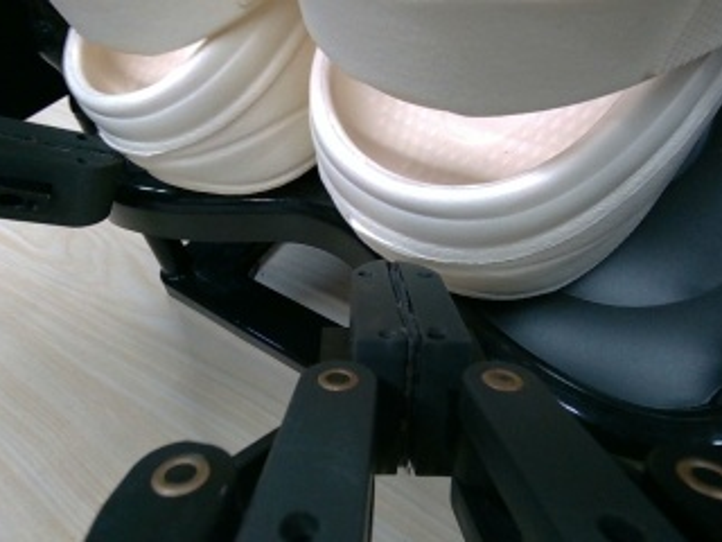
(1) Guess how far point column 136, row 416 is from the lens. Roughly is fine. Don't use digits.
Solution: Two hundred thirty-six millimetres.
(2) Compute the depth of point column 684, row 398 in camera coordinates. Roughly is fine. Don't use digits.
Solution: One hundred eleven millimetres.
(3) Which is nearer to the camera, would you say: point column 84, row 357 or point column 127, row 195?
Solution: Point column 127, row 195.
